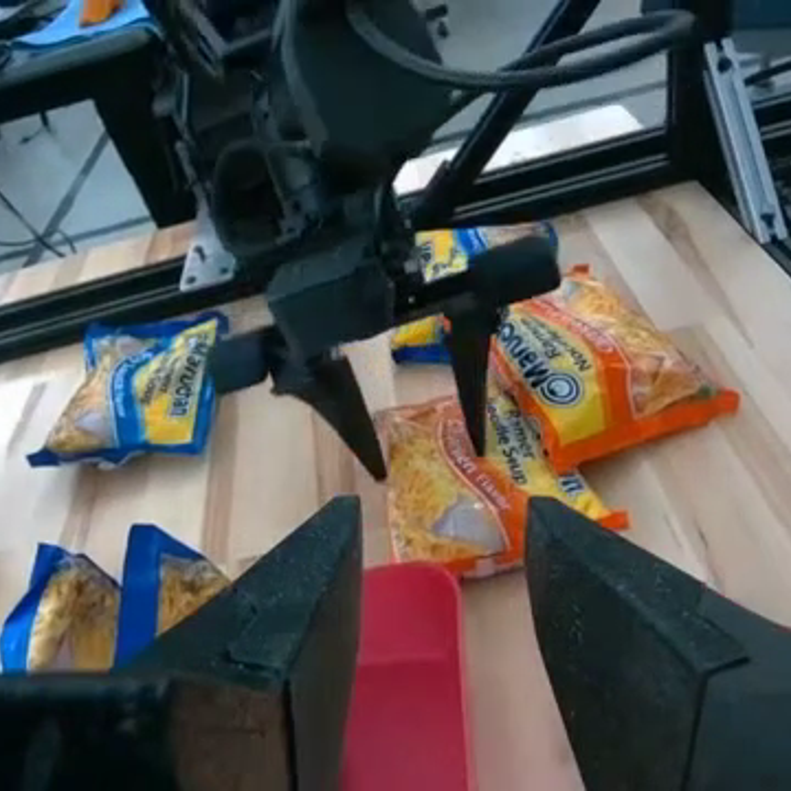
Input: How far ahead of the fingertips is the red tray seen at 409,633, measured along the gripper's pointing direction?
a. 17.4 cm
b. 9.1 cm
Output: a
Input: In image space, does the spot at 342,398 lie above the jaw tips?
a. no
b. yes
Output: b
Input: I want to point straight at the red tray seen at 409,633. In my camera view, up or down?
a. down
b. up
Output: a
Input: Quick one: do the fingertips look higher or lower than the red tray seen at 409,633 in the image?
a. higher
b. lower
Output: a
